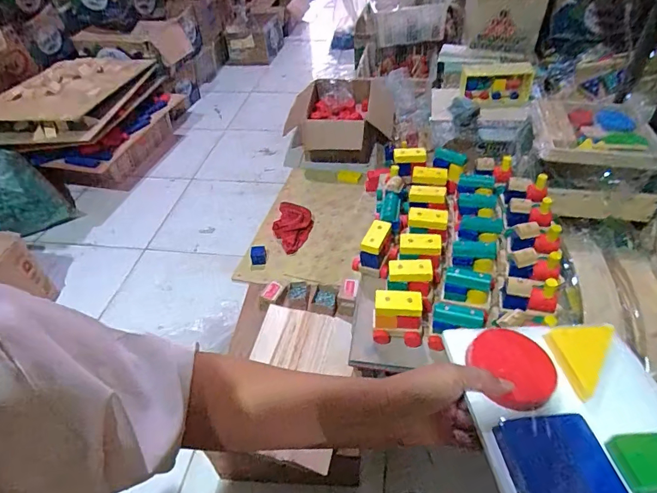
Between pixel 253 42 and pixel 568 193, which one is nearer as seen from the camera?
pixel 568 193

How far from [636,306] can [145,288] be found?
4.350 ft

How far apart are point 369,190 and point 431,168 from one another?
50.9cm

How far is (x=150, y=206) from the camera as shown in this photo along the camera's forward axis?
1.68 meters

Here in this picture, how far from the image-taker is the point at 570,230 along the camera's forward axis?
1.20 meters

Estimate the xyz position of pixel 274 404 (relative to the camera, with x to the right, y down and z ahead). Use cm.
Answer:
(-4.6, 13.3, 36.1)

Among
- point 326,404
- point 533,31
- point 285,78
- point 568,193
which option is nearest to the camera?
point 326,404

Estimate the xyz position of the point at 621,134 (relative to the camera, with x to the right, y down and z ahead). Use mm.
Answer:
(772, -295, 1127)

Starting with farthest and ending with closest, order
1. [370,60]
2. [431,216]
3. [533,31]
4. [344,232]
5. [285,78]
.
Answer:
1. [285,78]
2. [370,60]
3. [533,31]
4. [344,232]
5. [431,216]

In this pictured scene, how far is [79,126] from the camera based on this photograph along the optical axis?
1.43m

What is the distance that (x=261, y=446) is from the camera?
366mm

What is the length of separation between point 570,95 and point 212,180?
132.3cm

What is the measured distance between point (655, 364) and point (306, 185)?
1174 millimetres

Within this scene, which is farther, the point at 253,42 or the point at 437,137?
the point at 253,42

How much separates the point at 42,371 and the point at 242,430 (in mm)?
207

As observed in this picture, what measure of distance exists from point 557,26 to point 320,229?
3.956ft

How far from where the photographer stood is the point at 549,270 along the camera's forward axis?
829mm

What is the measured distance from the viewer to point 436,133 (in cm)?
151.7

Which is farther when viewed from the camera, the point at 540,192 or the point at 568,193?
the point at 568,193

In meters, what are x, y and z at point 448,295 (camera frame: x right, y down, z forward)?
(0.236, 0.097, 0.843)

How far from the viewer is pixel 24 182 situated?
140.6cm

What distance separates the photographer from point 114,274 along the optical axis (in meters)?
1.42

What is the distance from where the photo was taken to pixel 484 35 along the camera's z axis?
1.70 m
